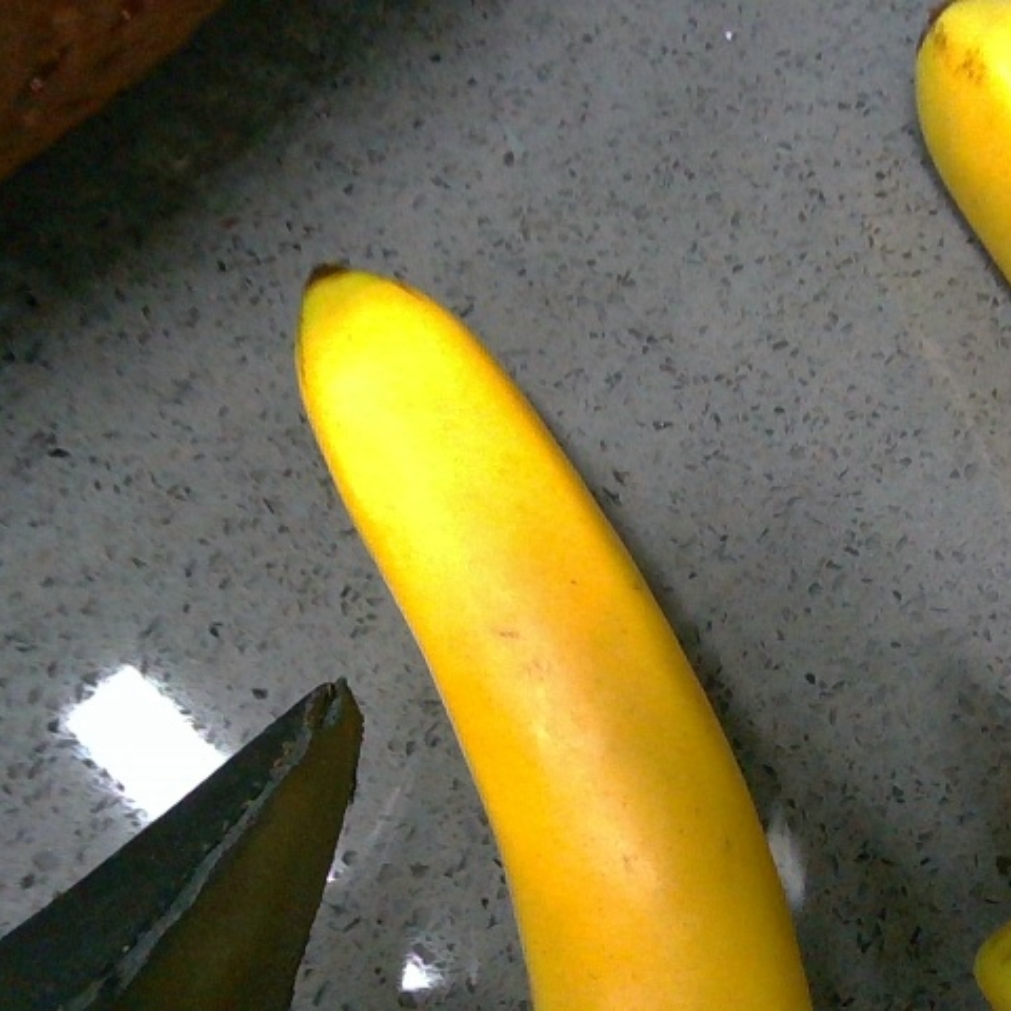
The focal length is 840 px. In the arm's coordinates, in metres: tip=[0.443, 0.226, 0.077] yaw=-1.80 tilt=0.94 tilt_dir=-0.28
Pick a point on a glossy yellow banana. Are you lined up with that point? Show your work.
Glossy yellow banana: at (523, 635)
Going straight down, the gripper lands at: (663, 714)
Error right in the image ~ -0.018 m
Error up in the image ~ 0.010 m
Image right, in the arm's axes = (cos(yaw), sin(yaw)) = (cos(-1.80), sin(-1.80)) = (-0.227, -0.974)
Image up, in the arm's axes = (-sin(yaw), cos(yaw)) = (0.974, -0.227)
Move = error right * image right + error up * image up = -0.018 * (-0.227, -0.974) + 0.010 * (0.974, -0.227) = (0.014, 0.015) m
New position = tip + move = (0.443, 0.226) + (0.014, 0.015) = (0.457, 0.241) m
Length of the move = sqrt(0.014**2 + 0.015**2) = 0.021 m
Lined up (within 0.02 m)? 0.021 >= 0.02, so no
